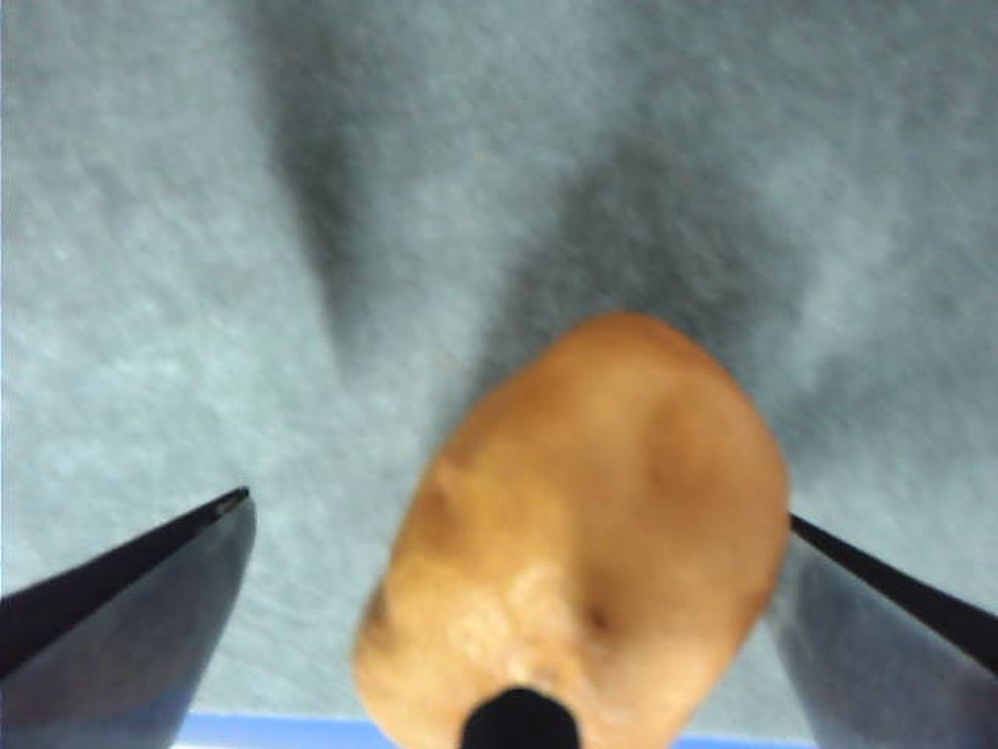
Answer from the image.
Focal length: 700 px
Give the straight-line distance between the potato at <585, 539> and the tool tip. Approximately 4.2 centimetres.
